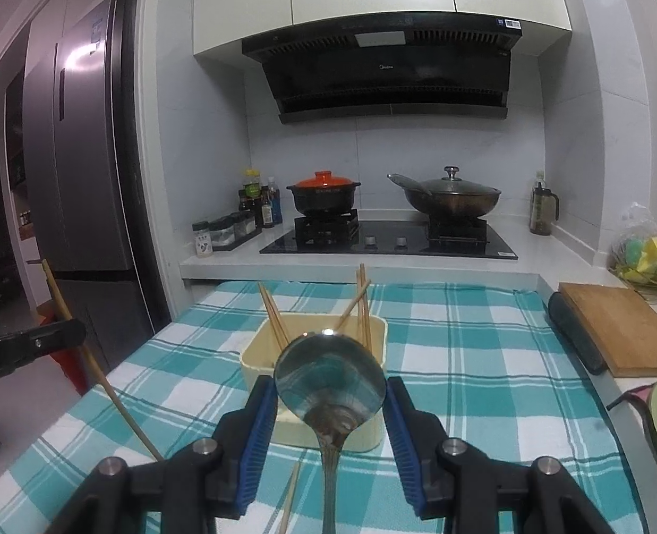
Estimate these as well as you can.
**Question:** Which of these two is further from the camera: the point at x=344, y=268, the point at x=580, y=384?
**Answer:** The point at x=344, y=268, by depth.

**Question:** Which of these two is further from the camera: the point at x=278, y=129, the point at x=238, y=263?
**Answer:** The point at x=278, y=129, by depth.

**Question:** What's the distance to the point at x=590, y=212 from the camera position?
**Answer:** The camera is 722 millimetres from the point at x=590, y=212.

